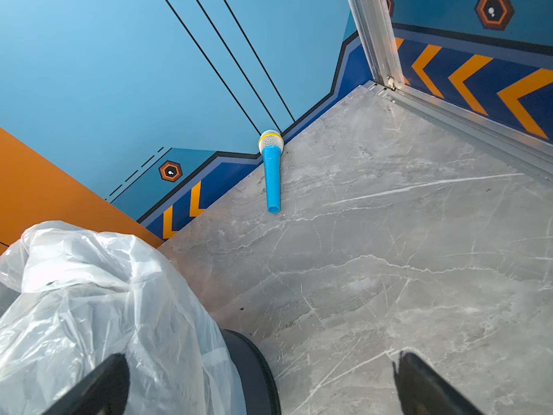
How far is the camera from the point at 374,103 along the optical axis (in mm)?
504

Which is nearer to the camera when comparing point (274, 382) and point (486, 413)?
point (486, 413)

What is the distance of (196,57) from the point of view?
458mm

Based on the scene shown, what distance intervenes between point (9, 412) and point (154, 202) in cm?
49.4

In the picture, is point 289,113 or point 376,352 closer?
point 376,352

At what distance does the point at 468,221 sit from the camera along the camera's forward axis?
1.030ft

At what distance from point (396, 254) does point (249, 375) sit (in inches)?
8.72

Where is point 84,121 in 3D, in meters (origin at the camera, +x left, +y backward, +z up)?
(0.328, -0.449, 0.137)

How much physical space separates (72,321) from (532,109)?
502 millimetres

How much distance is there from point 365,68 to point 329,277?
0.421 meters

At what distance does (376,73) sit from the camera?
56.7 cm

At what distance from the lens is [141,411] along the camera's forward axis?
0.132 meters

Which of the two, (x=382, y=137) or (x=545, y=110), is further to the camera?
(x=382, y=137)

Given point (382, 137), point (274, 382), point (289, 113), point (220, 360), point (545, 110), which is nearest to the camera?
point (220, 360)

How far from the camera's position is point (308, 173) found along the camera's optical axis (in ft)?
1.617

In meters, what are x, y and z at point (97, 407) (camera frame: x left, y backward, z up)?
(0.052, -0.075, -0.054)

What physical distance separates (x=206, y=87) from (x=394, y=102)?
33.1cm

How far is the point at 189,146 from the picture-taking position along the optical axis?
0.534 m

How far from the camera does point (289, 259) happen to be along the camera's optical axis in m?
0.410

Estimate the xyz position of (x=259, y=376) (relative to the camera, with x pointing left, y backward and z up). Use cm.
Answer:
(2.1, -31.8, -18.6)

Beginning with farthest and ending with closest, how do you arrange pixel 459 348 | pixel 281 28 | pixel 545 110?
pixel 281 28 > pixel 545 110 > pixel 459 348

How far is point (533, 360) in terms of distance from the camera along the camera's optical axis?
231 millimetres

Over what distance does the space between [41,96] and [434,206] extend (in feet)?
1.929
